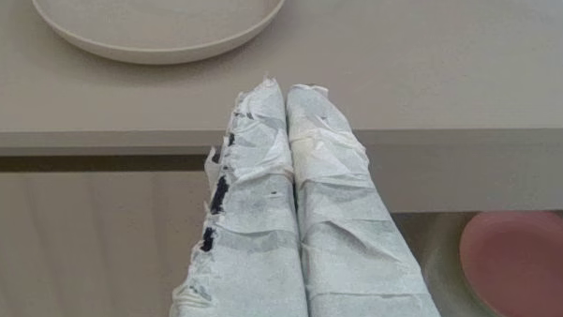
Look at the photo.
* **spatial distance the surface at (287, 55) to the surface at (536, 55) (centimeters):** 19.1
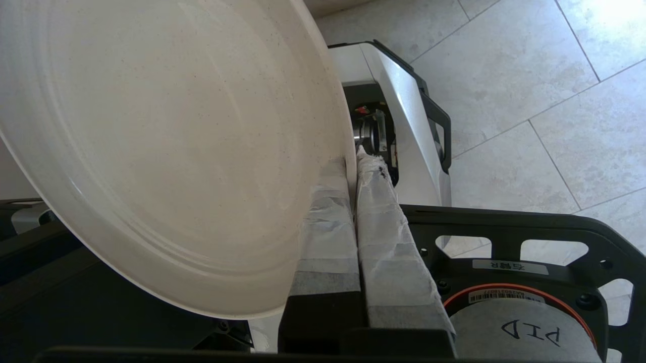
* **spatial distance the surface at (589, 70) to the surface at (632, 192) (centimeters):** 38.9
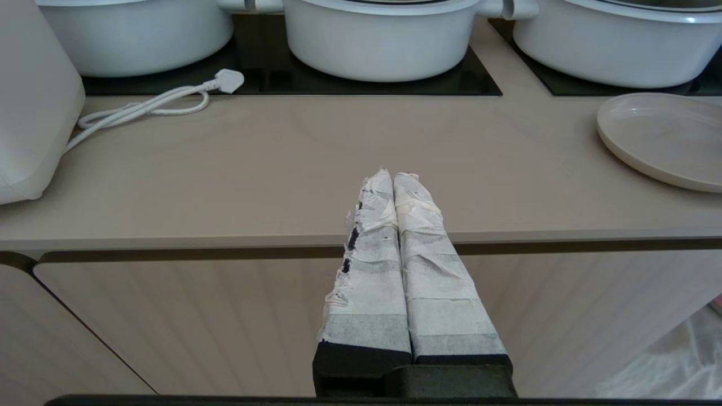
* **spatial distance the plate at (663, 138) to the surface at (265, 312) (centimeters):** 57.2
